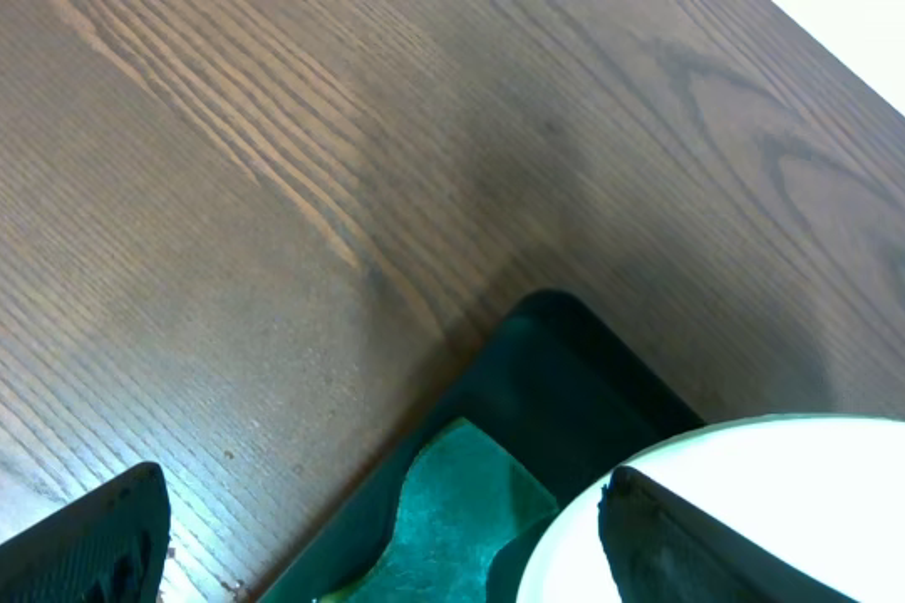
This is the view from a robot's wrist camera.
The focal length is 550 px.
The green sponge at x=443, y=501: lateral and vertical shift needed to align the TCP?
A) 2.8 cm left / 13.0 cm up
B) 2.8 cm left / 13.0 cm down
C) 2.8 cm right / 13.0 cm down
D) 2.8 cm right / 13.0 cm up
C) 2.8 cm right / 13.0 cm down
Work out how far the green sponge at x=443, y=501 is from the camera's viewpoint.
A) 49.8 cm
B) 178.4 cm
C) 26.3 cm
D) 94.2 cm
C) 26.3 cm
What's the lateral misalignment of the small tray at x=567, y=362 relative to the jaws?
A) 10.3 cm left
B) 10.3 cm right
B) 10.3 cm right
Give me the range from the camera to the small tray at x=567, y=362.
A) 100.7 cm
B) 30.9 cm
C) 55.8 cm
D) 17.1 cm
B) 30.9 cm
